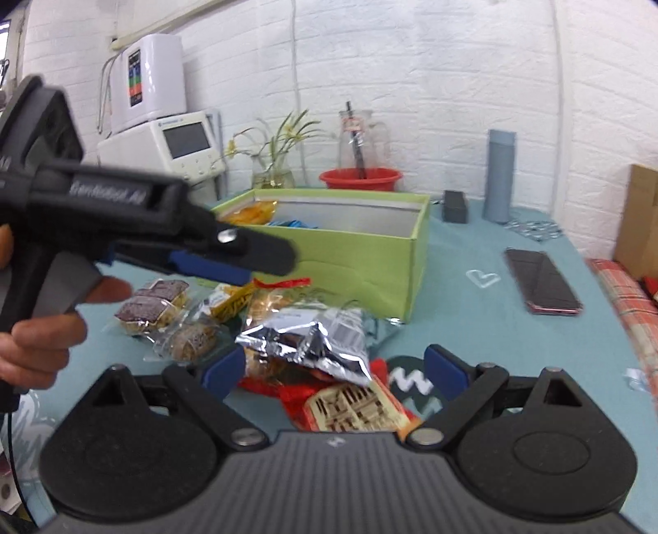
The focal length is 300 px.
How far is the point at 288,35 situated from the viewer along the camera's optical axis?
64.5 cm

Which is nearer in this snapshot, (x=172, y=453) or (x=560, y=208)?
(x=172, y=453)

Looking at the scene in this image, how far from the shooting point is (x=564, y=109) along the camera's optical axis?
483mm

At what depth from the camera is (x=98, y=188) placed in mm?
78

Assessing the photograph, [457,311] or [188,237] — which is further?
[457,311]

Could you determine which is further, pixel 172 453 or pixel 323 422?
pixel 323 422

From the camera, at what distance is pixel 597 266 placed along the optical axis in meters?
0.56

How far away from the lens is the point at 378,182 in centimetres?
60.1

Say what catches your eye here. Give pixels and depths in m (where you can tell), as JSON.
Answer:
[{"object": "phone", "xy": [540, 281], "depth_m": 0.330}, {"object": "red packet", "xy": [350, 406], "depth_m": 0.184}, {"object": "grey cylinder", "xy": [499, 180], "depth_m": 0.518}, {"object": "red basin", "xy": [361, 177]}, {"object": "flower vase", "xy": [273, 173], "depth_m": 0.717}, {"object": "black case", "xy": [455, 206], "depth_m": 0.548}]

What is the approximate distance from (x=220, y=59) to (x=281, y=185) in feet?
1.68

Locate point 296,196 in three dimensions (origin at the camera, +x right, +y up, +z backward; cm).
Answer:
(-6.3, 11.5, -44.9)

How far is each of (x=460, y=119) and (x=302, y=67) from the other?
0.43 metres

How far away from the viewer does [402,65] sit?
0.60 m

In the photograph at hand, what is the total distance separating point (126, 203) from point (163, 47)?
3.104 ft

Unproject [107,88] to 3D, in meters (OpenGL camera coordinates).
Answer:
(-0.858, 0.689, -0.738)

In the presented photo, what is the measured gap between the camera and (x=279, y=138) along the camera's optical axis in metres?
0.72

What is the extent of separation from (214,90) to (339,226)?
0.75m

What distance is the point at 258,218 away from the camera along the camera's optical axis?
1.357 feet
